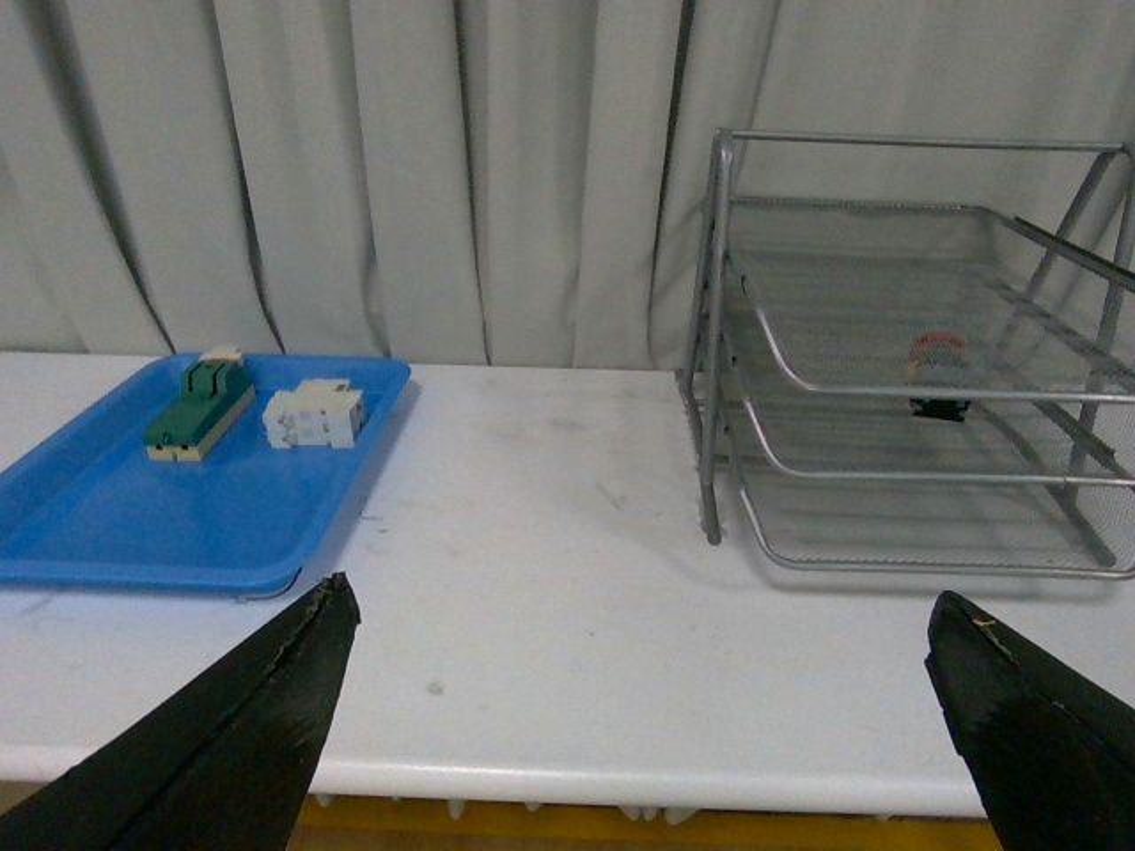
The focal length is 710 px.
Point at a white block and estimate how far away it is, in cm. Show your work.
Position in the image: (314, 413)
Edges: (265, 413), (364, 413)
Apparent size = 364 - 265 = 99 px
True size ~ 8.4 cm
Distance = focal length * true size / apparent size = 710 * 8.4 / 99 = 60.2 cm
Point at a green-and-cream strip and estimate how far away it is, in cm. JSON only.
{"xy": [201, 405], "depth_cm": 62.8}
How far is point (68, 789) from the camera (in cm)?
6.2
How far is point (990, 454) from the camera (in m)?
0.616
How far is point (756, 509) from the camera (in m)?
0.542
